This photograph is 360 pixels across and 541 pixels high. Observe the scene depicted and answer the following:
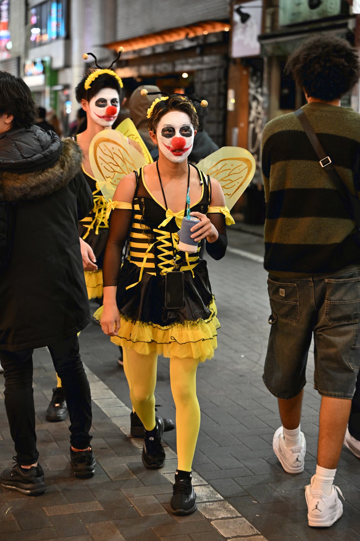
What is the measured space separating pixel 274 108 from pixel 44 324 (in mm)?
24853

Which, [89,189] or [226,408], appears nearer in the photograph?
[89,189]

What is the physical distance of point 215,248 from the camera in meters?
6.98

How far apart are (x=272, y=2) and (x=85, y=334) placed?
18.7 metres

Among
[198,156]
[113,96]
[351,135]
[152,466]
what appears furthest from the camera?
[198,156]

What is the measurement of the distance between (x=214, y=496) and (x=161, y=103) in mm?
2029

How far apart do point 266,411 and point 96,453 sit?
1761 millimetres

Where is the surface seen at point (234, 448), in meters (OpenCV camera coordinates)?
(0.32, 1.06, 8.17)

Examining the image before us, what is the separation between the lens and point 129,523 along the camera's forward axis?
6471 millimetres

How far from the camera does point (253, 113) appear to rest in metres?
32.6

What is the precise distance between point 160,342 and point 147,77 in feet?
125

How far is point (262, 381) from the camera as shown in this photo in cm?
1058

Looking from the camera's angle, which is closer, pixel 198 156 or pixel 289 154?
pixel 289 154

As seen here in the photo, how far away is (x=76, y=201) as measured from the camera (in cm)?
713

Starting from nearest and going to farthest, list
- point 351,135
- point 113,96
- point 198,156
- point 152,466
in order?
point 351,135 → point 152,466 → point 113,96 → point 198,156

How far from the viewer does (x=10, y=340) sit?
261 inches

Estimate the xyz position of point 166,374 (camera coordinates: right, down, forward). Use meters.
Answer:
(-0.11, 0.82, 10.86)

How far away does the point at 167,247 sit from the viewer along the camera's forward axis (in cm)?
697

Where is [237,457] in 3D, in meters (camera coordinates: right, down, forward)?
(0.33, 1.08, 7.94)

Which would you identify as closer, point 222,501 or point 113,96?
point 222,501

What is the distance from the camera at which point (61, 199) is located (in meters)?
6.83

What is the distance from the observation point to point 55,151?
674 centimetres

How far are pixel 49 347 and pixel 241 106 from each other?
1039 inches
